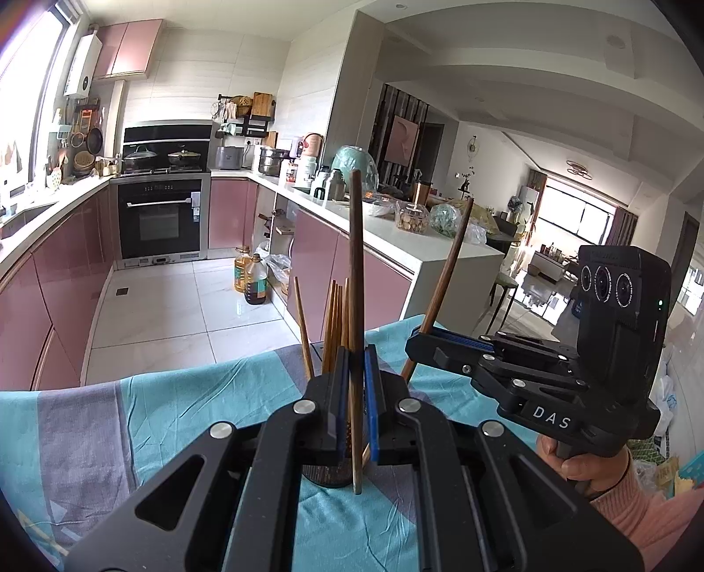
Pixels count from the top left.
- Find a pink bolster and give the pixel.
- Not in frame.
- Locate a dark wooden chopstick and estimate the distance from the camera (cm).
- (355, 308), 11 cm
